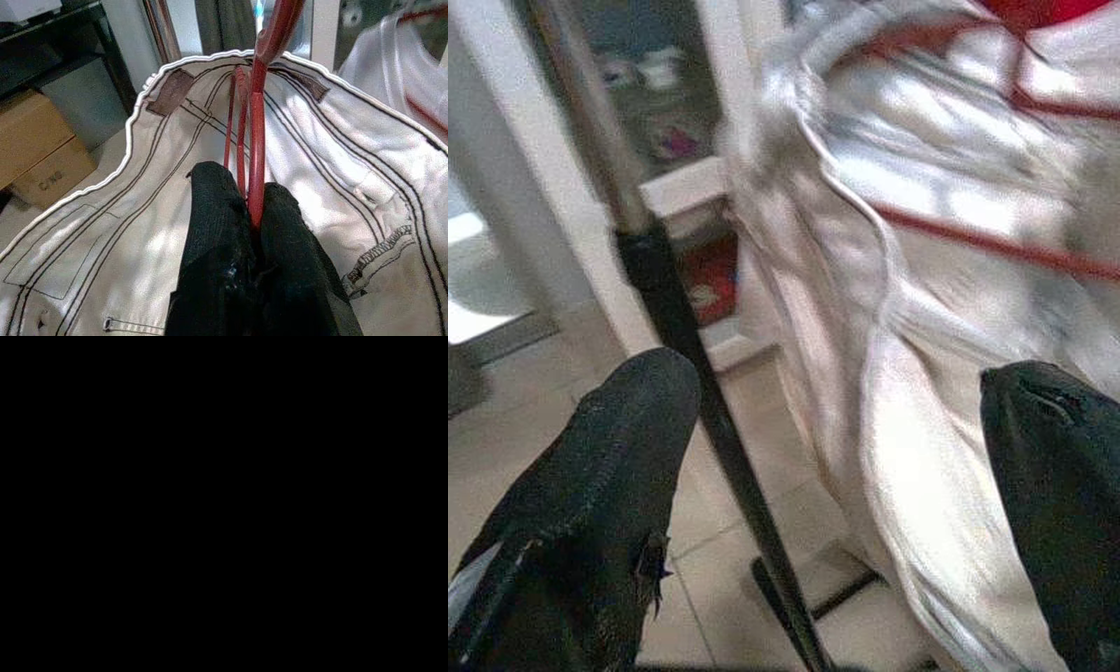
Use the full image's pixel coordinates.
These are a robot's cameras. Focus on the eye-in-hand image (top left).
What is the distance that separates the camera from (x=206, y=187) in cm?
7.7

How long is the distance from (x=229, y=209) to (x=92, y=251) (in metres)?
0.12

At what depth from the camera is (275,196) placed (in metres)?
0.08

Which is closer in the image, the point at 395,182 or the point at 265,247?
the point at 265,247

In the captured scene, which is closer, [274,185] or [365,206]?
[274,185]

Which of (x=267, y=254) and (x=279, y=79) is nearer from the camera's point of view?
(x=267, y=254)

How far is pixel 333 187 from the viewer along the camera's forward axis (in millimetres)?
158

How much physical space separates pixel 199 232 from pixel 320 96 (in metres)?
0.10

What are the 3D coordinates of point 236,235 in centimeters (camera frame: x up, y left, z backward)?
(-1.6, -0.3, -6.3)

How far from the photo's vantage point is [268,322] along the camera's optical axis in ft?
0.20

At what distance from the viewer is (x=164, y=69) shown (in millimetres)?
133

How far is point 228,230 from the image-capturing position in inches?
2.49

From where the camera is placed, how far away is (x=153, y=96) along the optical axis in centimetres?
14.0

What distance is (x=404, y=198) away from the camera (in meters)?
0.14

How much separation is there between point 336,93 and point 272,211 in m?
0.09

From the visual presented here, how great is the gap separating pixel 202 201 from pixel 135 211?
10.3 cm

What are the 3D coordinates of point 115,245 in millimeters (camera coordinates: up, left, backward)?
(-47, 63, -165)
